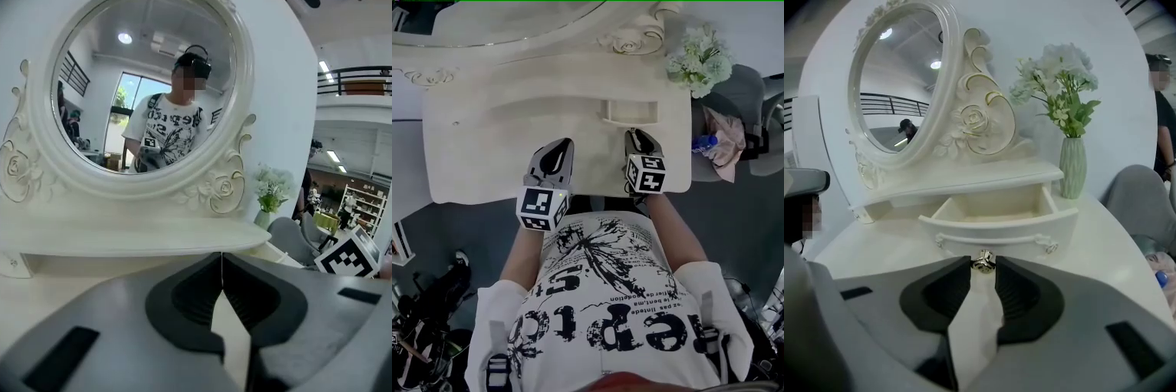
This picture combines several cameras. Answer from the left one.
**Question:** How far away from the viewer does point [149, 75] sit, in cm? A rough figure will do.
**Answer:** Roughly 24 centimeters.

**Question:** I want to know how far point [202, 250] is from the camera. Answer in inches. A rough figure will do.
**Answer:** Maybe 10 inches.

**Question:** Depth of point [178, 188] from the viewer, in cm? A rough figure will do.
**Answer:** It's roughly 31 centimeters from the lens.

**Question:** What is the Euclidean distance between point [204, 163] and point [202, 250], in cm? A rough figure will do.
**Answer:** Approximately 19 centimeters.

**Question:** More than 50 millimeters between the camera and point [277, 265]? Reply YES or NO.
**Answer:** YES

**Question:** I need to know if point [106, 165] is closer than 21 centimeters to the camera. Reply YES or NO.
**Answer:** NO

